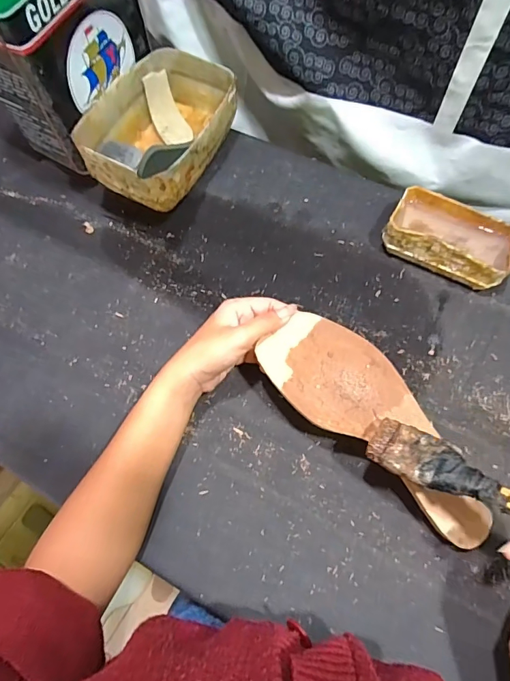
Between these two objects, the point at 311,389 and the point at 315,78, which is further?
the point at 315,78

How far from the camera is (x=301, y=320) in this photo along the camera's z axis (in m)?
0.367

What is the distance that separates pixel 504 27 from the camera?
1.527 feet

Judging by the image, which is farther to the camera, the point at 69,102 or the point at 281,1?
the point at 281,1

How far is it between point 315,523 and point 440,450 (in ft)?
0.414

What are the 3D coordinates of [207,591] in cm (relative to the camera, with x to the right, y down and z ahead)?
(-3.8, 20.1, 33.8)

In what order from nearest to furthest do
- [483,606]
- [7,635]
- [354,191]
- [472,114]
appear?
[7,635] < [483,606] < [354,191] < [472,114]

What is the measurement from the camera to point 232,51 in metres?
0.692

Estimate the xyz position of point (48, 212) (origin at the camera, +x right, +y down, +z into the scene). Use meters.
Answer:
(-0.258, -0.160, 0.528)

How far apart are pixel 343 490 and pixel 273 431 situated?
80 mm

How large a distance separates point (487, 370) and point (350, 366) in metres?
0.177

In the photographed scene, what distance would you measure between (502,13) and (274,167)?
289 mm

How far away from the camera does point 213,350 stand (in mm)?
340

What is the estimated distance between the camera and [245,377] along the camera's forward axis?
1.335 feet

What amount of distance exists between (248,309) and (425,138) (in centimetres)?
44.4

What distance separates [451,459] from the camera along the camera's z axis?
0.294 m

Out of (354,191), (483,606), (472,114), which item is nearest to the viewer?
(483,606)

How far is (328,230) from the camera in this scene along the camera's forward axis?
47.3cm

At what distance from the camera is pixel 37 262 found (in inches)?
18.51

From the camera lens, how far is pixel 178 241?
1.710ft

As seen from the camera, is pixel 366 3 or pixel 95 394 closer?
pixel 95 394

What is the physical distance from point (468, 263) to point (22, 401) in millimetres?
452

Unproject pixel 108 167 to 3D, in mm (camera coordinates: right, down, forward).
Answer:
(-153, -181, 440)
